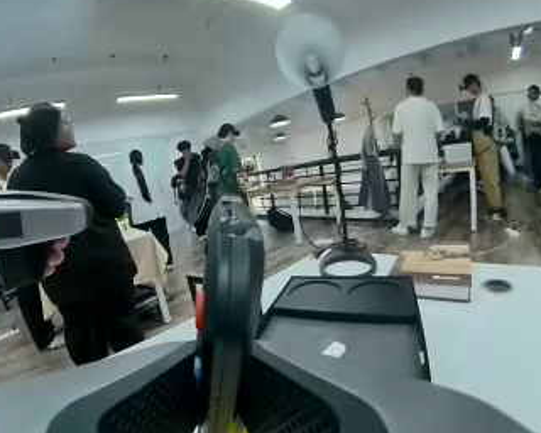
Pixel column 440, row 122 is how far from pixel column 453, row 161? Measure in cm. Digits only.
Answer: 71
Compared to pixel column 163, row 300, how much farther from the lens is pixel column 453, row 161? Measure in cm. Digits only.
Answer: 107
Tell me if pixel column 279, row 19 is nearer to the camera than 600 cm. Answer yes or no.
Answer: Yes.
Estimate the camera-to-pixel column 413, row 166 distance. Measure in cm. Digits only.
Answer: 269
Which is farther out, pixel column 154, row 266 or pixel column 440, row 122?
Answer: pixel column 440, row 122
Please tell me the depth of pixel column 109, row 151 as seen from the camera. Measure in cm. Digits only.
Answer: 489
